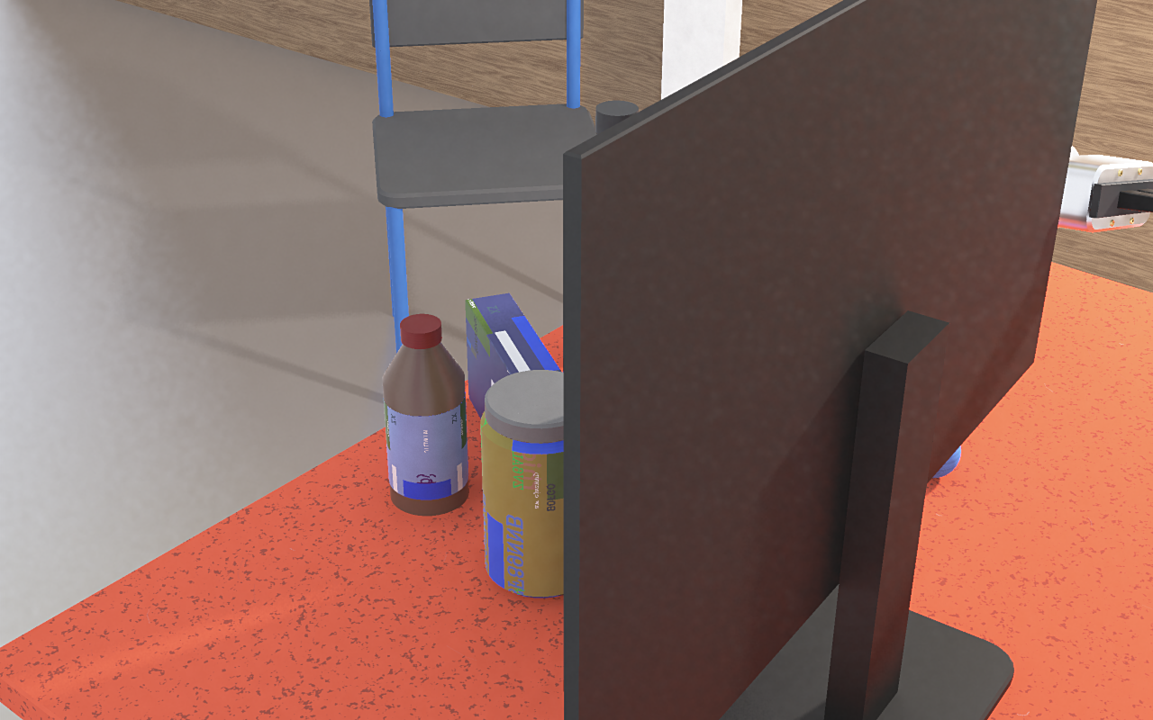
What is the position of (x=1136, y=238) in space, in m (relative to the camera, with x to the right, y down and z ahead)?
(1.232, -0.269, 3.421)

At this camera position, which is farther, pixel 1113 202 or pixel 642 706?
pixel 1113 202

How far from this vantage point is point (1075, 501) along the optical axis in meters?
1.196

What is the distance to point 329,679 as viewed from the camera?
1.020 m

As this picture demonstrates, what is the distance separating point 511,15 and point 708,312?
2499mm

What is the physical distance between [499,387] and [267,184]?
3.035 m

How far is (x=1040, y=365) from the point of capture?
4.513 ft

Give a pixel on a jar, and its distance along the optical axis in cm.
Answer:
[524, 482], 103.8 cm

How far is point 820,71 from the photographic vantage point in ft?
2.255

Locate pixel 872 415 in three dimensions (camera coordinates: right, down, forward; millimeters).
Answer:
(162, 30, 849)

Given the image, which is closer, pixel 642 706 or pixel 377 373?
pixel 642 706

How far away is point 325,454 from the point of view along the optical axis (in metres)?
2.896

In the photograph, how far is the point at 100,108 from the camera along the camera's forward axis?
4.428 meters

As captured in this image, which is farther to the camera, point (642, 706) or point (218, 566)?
point (218, 566)

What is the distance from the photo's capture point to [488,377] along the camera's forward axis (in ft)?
4.078

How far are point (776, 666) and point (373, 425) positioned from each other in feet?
6.677

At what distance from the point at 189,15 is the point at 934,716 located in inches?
180.79

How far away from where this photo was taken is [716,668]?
794 mm
